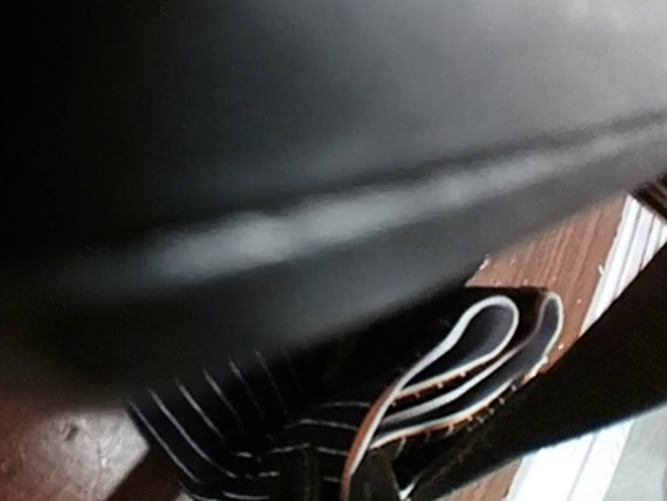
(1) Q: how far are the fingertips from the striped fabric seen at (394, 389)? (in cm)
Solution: From the fingertips, the distance to the striped fabric seen at (394, 389) comes to 1.9 centimetres.
